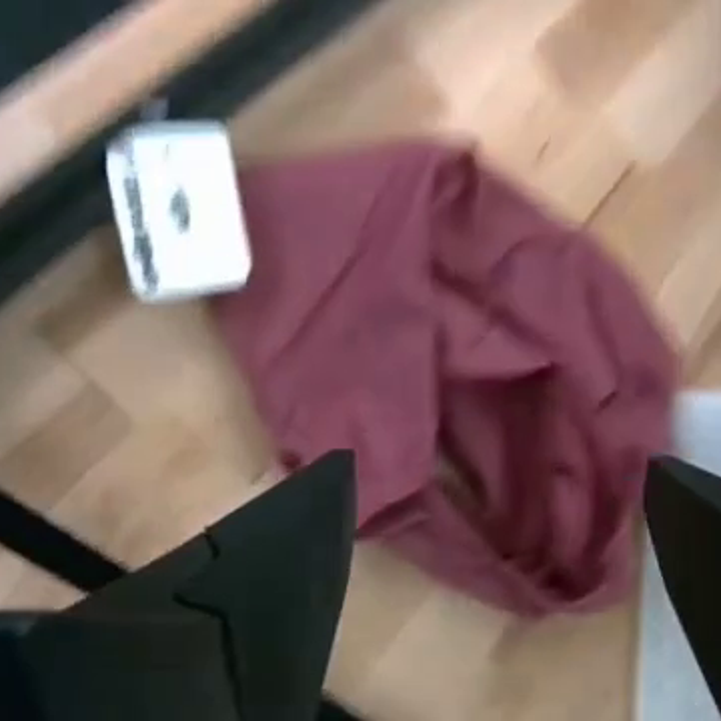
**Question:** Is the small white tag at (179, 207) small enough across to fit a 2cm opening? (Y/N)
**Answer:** N

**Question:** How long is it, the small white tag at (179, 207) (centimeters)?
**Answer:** approx. 5.5cm

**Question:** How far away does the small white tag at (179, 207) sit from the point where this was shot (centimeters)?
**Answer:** approx. 18.6cm

